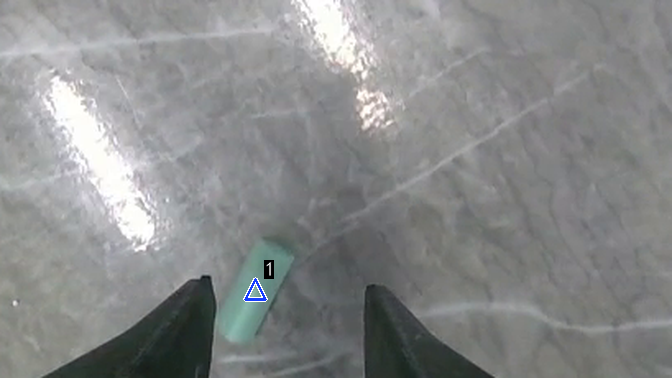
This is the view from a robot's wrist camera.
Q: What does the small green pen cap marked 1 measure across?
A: 1.4 cm
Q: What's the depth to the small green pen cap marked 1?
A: 19.3 cm
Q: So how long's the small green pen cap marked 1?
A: 3.5 cm
